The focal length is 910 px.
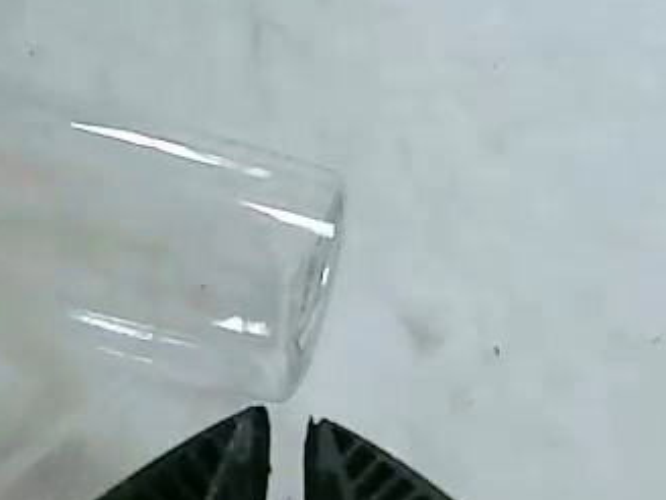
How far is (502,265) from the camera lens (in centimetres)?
21.8

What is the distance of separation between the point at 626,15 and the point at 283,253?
5.29 inches

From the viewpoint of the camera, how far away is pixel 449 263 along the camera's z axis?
215 millimetres

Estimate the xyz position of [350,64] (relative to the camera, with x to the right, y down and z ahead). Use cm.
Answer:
(0.4, -4.8, 24.1)

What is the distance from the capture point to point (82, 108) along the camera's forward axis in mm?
214

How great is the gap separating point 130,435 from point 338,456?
6.9 cm

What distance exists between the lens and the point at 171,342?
0.637 ft

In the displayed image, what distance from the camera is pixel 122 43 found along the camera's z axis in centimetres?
22.6

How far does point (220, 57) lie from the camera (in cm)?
23.1

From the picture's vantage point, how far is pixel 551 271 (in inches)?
8.68

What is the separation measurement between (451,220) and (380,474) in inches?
4.29

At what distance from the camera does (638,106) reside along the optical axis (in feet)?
0.839

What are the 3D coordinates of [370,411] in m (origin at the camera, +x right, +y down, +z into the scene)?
(0.008, 0.034, 0.193)

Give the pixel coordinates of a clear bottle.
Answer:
(49, 246)

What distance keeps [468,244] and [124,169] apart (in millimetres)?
82
